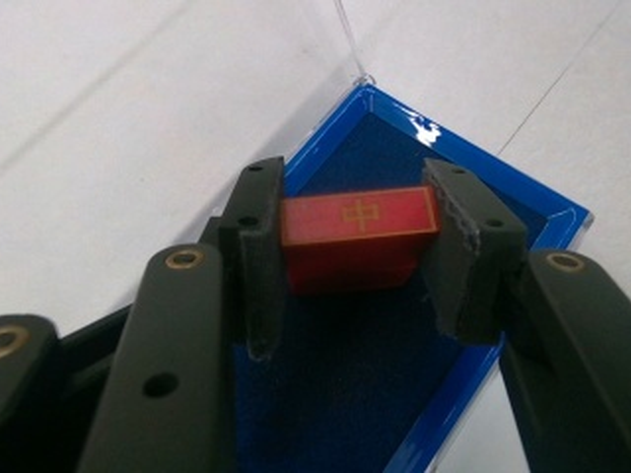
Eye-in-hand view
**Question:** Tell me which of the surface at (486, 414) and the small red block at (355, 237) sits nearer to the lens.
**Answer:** small red block at (355, 237)

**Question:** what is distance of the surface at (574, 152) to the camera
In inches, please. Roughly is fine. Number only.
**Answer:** 6

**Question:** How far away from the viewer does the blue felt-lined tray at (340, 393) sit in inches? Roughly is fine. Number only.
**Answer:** 4

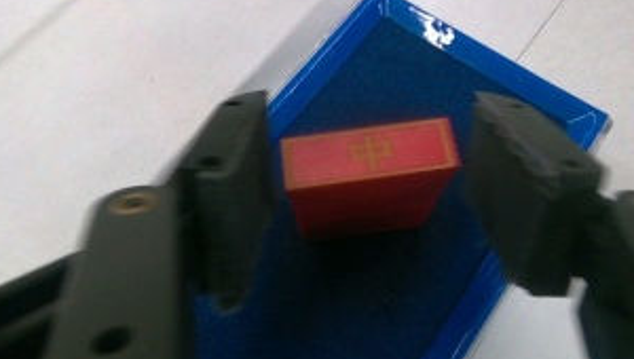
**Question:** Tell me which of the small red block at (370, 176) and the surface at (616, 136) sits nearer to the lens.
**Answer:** small red block at (370, 176)

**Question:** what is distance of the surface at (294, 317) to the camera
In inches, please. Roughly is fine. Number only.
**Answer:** 5

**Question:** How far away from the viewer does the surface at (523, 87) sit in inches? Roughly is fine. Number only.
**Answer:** 5

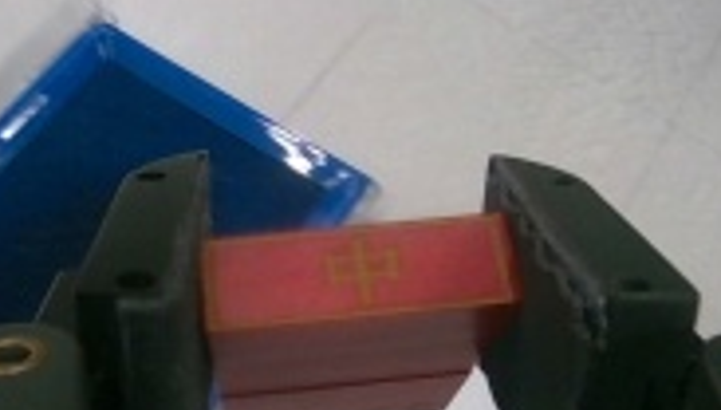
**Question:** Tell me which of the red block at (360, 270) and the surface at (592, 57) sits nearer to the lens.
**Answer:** red block at (360, 270)

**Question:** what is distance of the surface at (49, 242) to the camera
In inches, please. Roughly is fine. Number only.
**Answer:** 7

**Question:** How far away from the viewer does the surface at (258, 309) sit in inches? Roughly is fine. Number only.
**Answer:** 4

